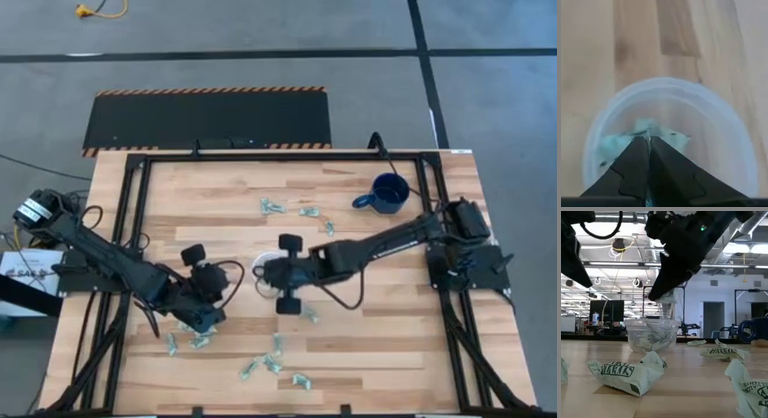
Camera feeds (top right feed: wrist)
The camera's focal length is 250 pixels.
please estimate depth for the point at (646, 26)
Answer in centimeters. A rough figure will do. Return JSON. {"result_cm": 24}
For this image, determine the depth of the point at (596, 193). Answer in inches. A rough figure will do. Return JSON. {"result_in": 2}
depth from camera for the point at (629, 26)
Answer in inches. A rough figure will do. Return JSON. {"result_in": 9}
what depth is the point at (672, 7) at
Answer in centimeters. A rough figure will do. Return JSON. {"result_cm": 26}
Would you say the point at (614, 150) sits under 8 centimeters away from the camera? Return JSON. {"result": false}
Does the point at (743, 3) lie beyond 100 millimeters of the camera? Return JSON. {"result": true}
